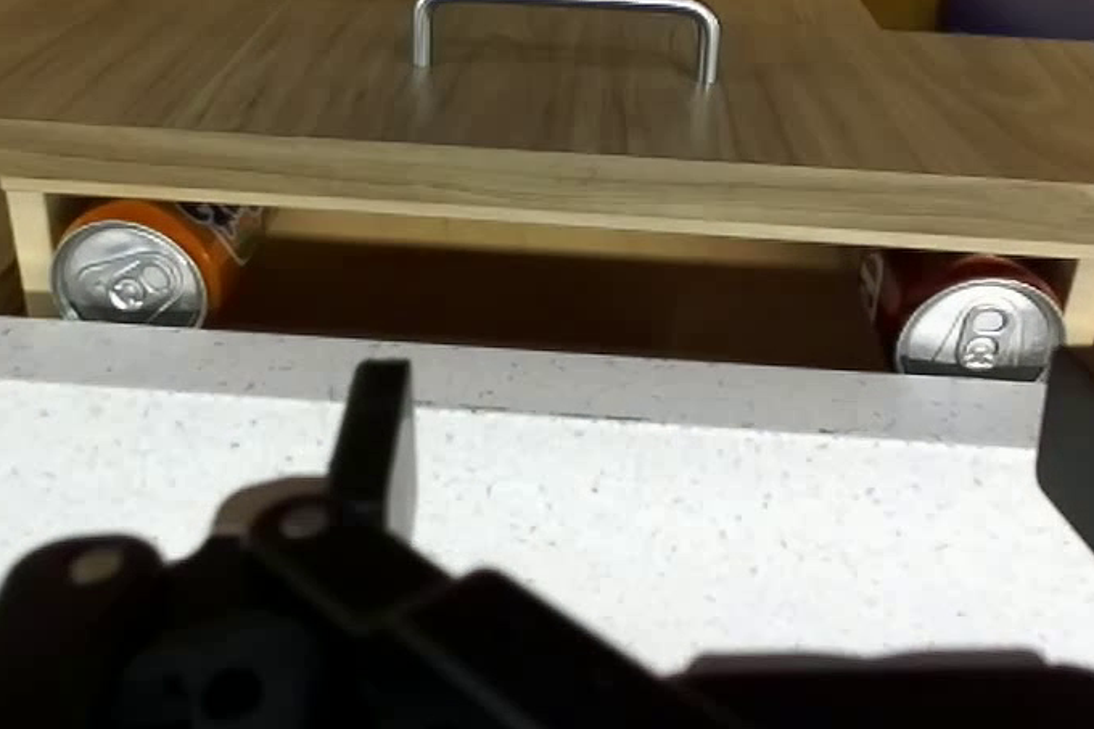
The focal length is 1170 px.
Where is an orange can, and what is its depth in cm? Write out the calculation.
Position in the image: (150, 255)
Edges: (55, 255), (244, 268)
Span in the image = sqrt((244 - 55)^2 + (268 - 255)^2) = 189 px
Real span ≈ 6.2 cm
Depth = focal length * real span / span in the image = 1170 * 6.2 / 189 = 38.4 cm
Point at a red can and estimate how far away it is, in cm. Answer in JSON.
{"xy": [966, 311], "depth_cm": 37.6}
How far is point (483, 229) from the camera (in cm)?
48.7
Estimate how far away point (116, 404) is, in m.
0.353
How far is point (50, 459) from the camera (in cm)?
36.4
